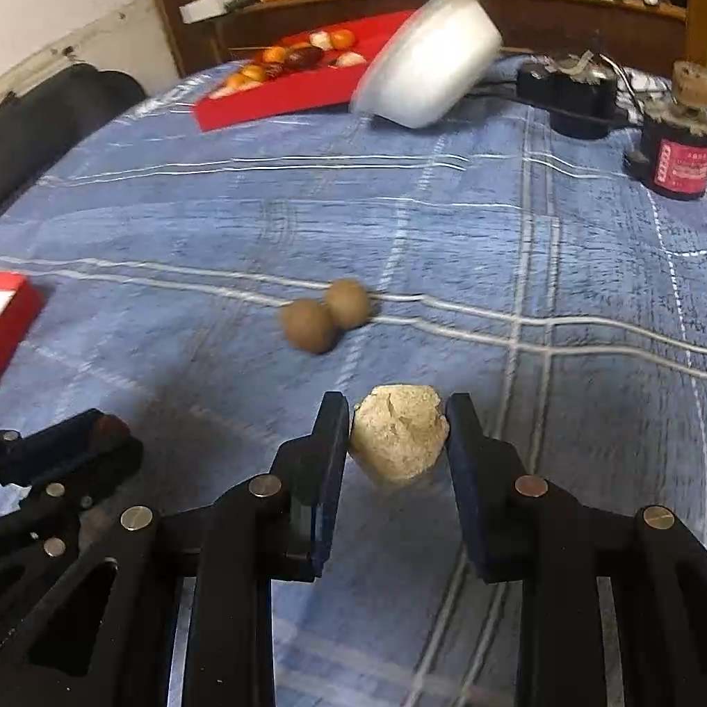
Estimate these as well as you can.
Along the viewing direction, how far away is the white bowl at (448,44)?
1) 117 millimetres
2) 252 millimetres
2
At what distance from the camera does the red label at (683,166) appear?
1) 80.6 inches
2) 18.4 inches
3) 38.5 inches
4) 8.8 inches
4
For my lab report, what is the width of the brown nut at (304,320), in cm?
2.3 centimetres.
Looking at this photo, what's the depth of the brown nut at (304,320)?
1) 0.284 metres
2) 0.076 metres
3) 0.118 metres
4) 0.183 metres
4
